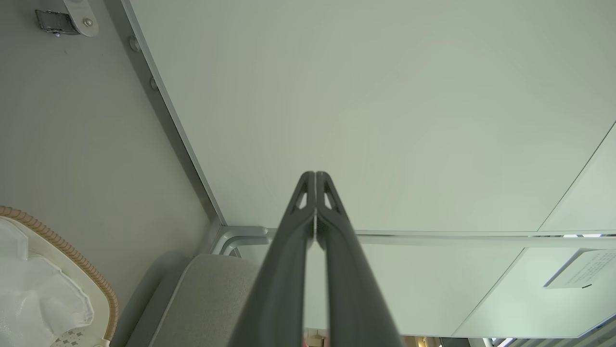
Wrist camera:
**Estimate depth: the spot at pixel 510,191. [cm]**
Around 67.7 centimetres

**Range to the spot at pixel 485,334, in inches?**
Around 51.7 inches

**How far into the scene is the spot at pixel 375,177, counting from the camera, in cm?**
Around 70.4 centimetres

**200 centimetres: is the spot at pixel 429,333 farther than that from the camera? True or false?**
False

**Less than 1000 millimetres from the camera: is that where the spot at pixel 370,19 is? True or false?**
True

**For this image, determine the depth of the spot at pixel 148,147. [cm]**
Around 63.6 centimetres

